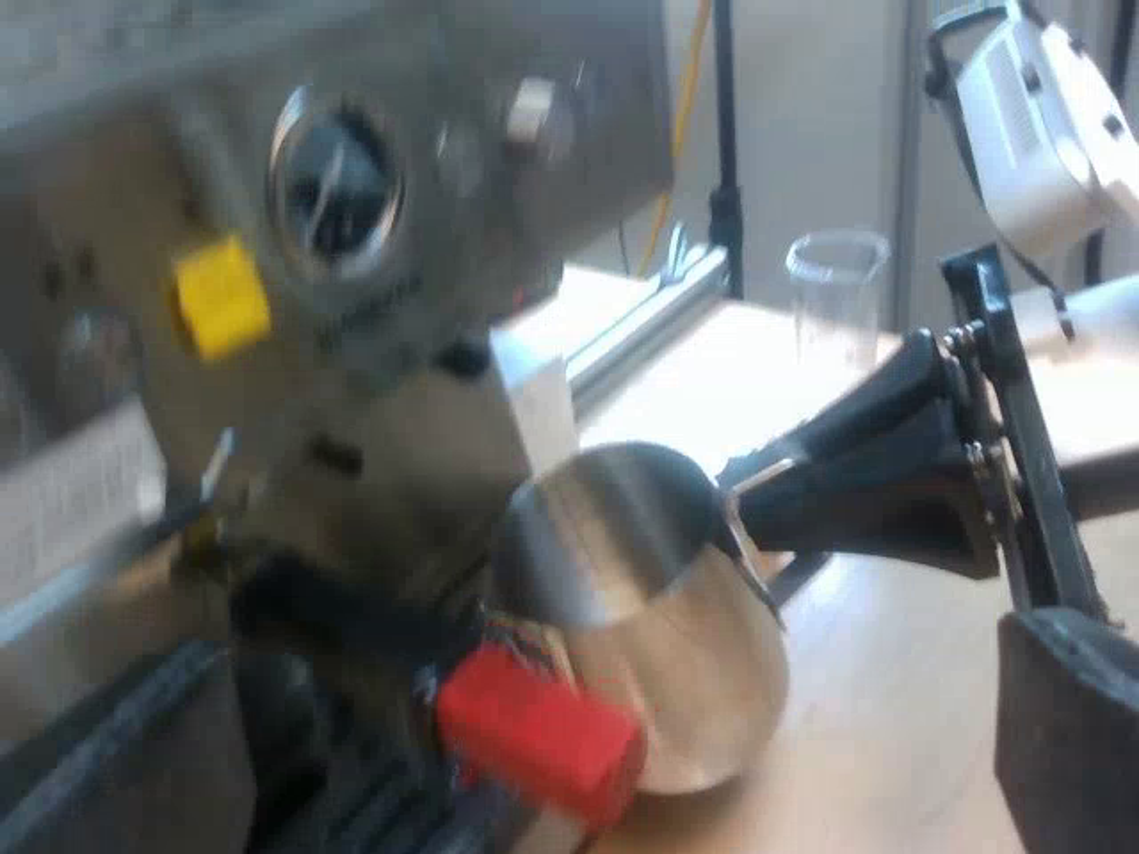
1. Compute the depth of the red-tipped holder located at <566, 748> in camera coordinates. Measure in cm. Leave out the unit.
23
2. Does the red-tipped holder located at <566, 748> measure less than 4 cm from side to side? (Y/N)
Y
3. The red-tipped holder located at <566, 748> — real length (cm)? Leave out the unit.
5
